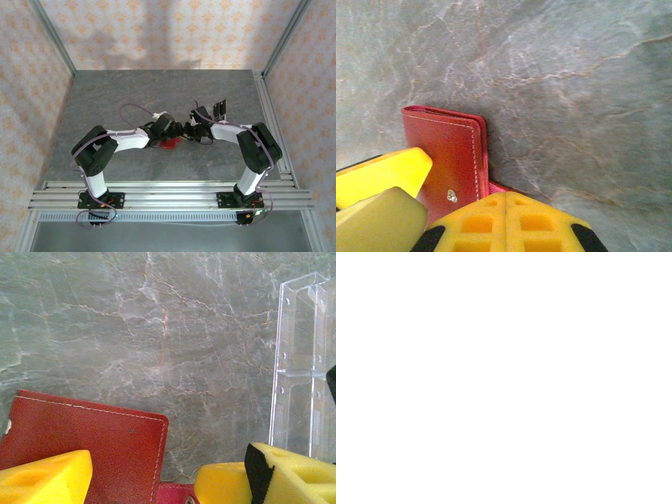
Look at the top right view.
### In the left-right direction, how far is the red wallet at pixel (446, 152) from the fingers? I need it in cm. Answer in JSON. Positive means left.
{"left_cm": 3.6}

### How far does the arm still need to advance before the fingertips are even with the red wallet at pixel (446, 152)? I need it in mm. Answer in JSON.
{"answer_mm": 34}

